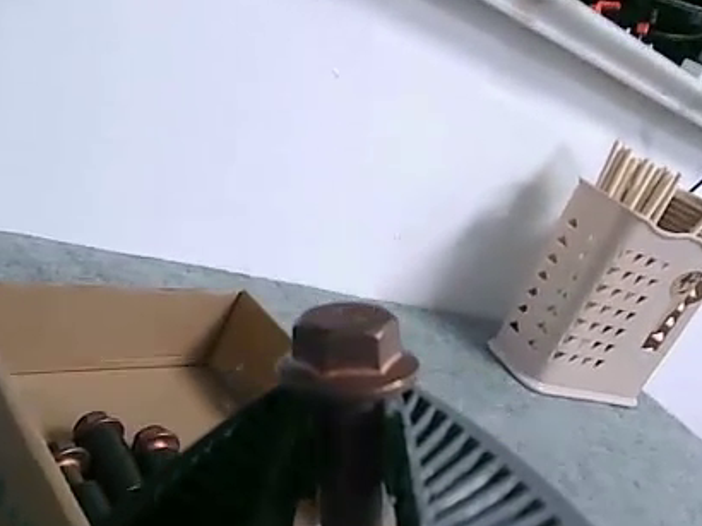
Find the real distance, not the image one, between the copper bolt @ column 350, row 454 and the spot at pixel column 314, row 65.
A) 695 mm
B) 1861 mm
C) 1138 mm
D) 425 mm
D) 425 mm
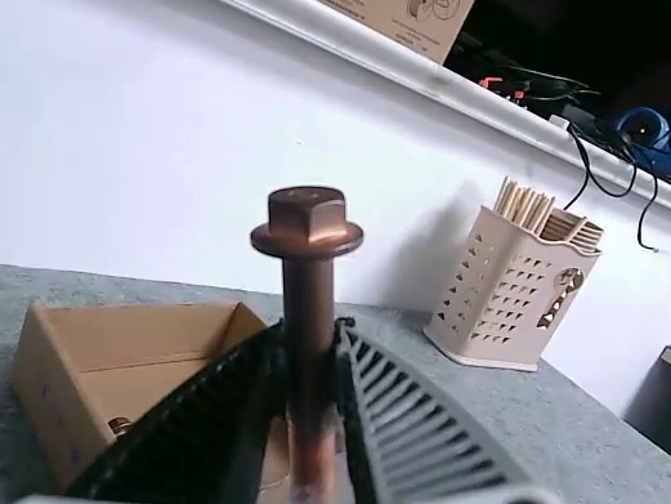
Find the real distance, not the image one, between the spot at pixel column 522, row 386 and the bolt @ column 307, row 259.
A) 595 mm
B) 324 mm
A) 595 mm
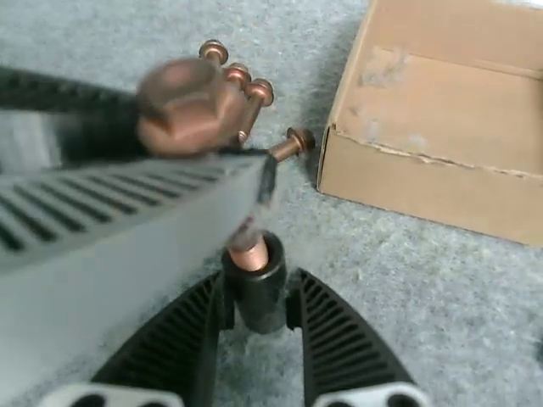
Find the real distance, not the image one, between the short black sleeve @ column 254, row 280 and the spot at pixel column 344, row 225.
A) 106 mm
B) 231 mm
C) 504 mm
D) 1099 mm
A) 106 mm
